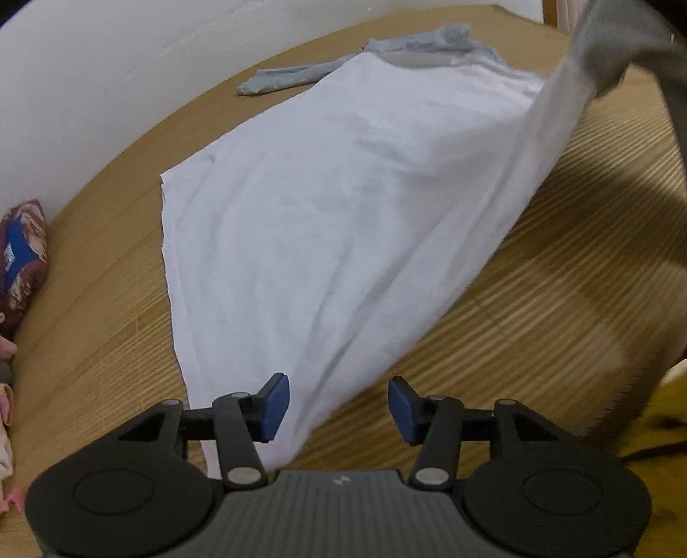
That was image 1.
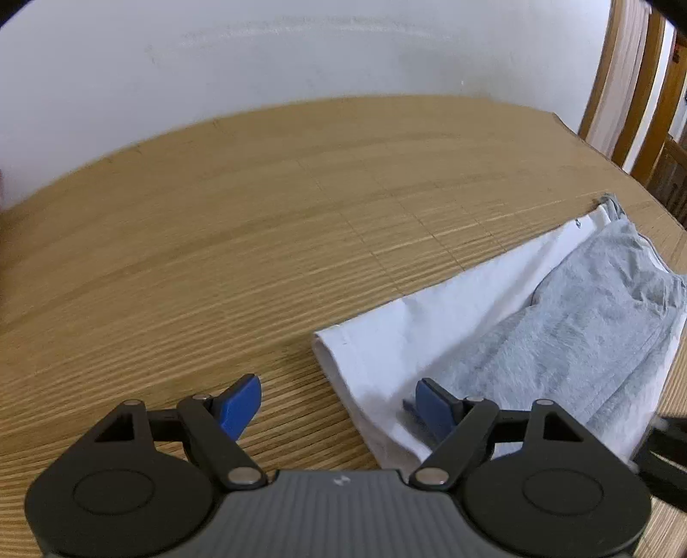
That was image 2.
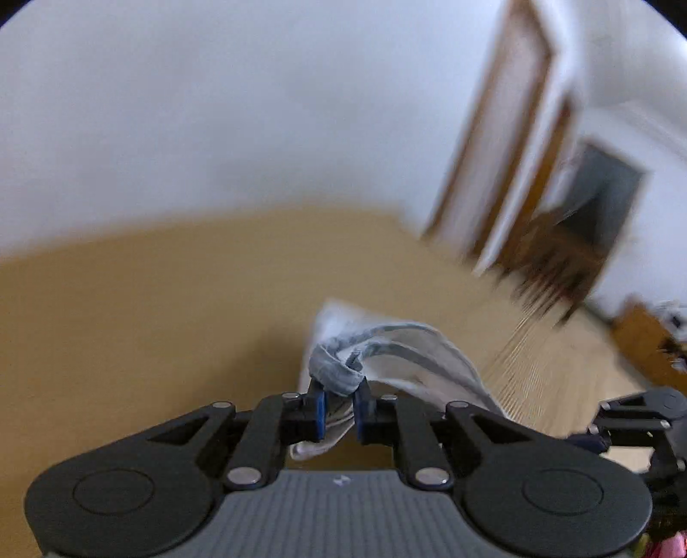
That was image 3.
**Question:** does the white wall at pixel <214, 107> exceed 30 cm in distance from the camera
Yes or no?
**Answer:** Yes

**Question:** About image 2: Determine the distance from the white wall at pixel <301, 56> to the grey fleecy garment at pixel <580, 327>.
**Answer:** About 53.5 cm

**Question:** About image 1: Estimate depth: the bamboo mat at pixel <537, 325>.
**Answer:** About 16.8 cm

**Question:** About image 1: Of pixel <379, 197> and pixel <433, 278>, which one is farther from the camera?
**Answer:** Pixel <379, 197>

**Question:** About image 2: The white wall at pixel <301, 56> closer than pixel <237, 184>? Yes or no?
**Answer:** No

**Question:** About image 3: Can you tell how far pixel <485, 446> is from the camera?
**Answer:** About 6.5 cm

